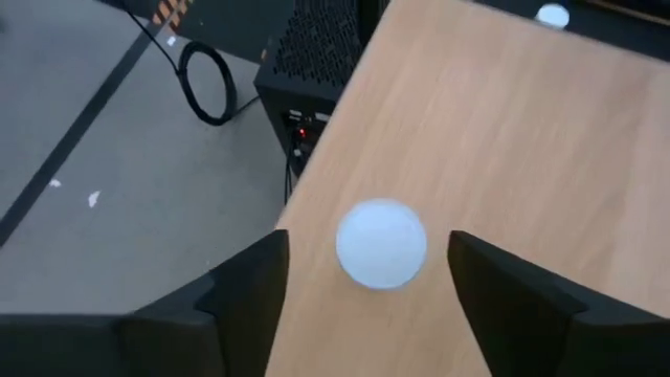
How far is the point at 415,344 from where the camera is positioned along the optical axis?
135 mm

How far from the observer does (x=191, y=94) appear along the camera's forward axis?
1.052 metres

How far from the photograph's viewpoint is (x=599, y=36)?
357 mm

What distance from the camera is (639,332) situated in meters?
0.045

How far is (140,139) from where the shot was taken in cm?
124.3

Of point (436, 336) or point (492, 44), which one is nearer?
point (436, 336)

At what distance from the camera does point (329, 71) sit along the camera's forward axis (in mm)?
675

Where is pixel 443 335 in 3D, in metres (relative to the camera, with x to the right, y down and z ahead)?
(0.043, 0.058, 0.136)

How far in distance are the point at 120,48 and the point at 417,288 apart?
64.52 inches

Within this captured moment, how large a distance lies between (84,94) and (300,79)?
1.116m

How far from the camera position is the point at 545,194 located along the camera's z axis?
15.7cm

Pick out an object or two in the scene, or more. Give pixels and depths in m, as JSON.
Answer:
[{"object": "white bottle cap", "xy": [381, 243], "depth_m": 0.094}]

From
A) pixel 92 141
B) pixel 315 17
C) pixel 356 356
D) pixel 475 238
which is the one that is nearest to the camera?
pixel 475 238

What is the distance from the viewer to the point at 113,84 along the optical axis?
131.2 cm

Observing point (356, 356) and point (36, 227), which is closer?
point (356, 356)

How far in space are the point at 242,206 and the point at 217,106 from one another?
39.7cm

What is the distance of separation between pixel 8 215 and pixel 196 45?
0.892m

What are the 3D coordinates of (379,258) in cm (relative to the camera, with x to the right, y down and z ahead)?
(1.1, 1.8, 9.3)
